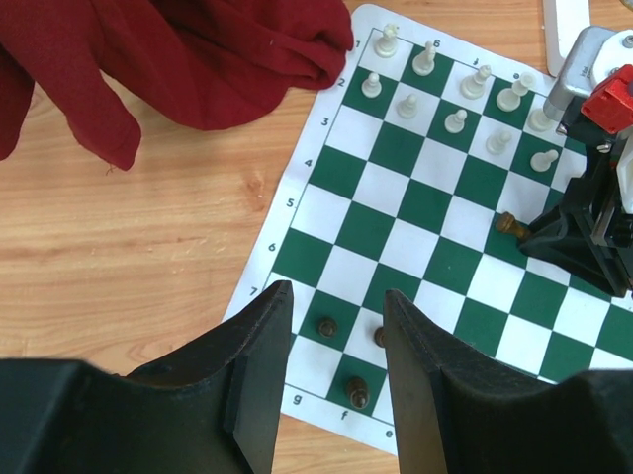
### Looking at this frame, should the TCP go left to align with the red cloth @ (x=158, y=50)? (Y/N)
Y

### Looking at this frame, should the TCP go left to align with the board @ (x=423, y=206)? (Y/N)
N

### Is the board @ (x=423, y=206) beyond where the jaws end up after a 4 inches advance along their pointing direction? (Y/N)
Y

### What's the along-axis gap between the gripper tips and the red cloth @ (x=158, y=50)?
0.146 meters

